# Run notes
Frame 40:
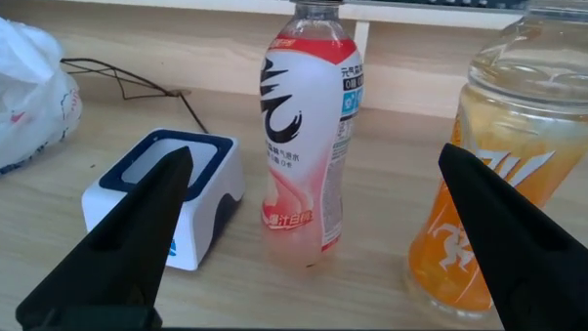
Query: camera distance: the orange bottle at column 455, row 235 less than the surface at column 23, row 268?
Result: yes
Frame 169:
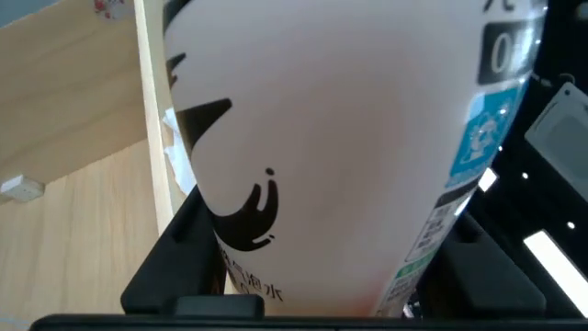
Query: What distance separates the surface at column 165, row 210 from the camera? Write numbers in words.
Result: twelve inches
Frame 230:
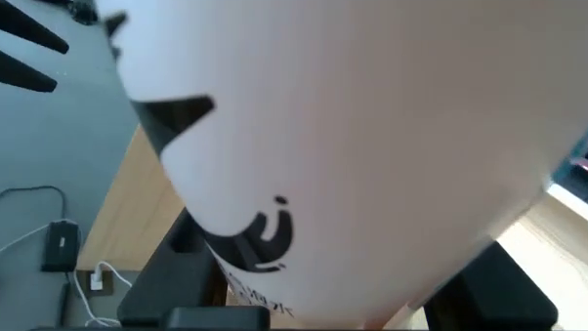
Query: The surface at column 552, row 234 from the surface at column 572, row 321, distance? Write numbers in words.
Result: five inches
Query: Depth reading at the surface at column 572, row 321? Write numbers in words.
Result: twenty inches
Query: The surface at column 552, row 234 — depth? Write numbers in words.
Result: twenty-one inches
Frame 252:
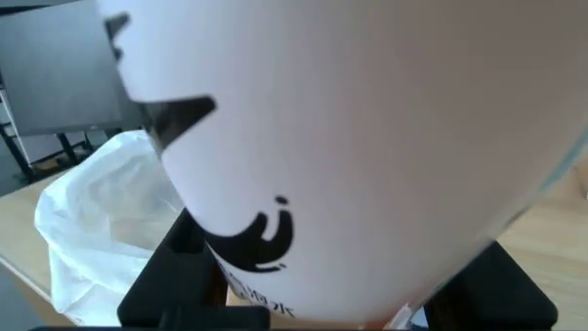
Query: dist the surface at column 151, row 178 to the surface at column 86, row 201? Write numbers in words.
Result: four inches
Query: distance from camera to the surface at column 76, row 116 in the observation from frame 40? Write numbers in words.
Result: sixteen inches
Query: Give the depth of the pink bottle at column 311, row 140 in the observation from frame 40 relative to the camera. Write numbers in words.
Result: seven inches
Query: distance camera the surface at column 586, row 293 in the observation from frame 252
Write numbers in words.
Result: eleven inches
